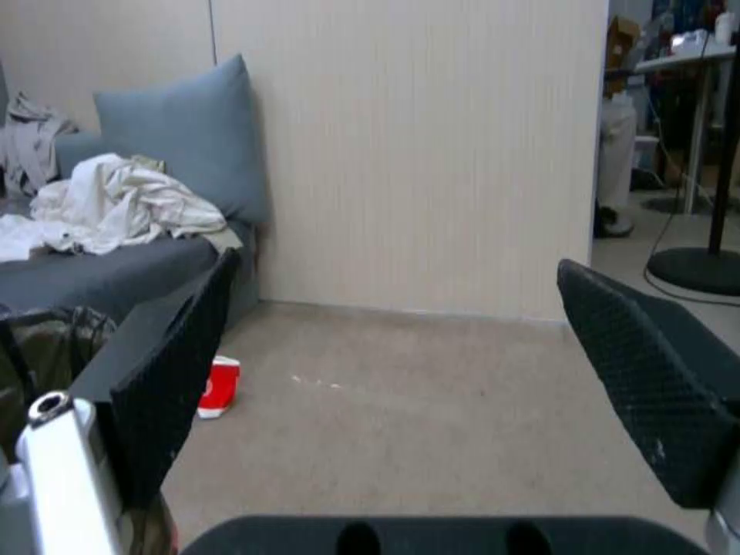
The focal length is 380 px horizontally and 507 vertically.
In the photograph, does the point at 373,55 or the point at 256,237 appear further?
the point at 256,237

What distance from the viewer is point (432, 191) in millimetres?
1255

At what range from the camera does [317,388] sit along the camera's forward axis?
1017 mm

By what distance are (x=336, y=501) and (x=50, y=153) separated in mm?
1674

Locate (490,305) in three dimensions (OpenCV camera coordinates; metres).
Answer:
(0.401, 0.074, 1.277)

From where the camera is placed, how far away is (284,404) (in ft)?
3.179

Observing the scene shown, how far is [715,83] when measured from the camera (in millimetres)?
2215

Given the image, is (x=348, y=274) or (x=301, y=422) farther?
(x=348, y=274)

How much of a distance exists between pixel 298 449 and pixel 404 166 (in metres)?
0.757

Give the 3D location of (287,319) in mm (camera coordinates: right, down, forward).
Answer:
(-307, 119, 1393)

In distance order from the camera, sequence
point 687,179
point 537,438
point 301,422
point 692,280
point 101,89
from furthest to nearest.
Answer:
point 687,179
point 101,89
point 692,280
point 301,422
point 537,438

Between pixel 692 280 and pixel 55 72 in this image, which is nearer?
pixel 692 280

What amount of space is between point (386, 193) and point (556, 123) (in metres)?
0.542

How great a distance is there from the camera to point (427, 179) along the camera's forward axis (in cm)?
125.0

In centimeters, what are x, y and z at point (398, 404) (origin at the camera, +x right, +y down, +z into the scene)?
(6.6, 23.8, 94.0)

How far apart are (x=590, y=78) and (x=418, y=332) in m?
0.746

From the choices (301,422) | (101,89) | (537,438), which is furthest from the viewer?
(101,89)

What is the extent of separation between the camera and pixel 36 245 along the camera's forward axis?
1.071 meters

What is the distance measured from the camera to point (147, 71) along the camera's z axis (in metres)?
1.508

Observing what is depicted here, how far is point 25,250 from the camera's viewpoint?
106.5cm

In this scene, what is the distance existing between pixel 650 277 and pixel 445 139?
956 mm

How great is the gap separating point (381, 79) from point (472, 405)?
0.808 m

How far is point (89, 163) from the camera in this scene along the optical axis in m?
1.171
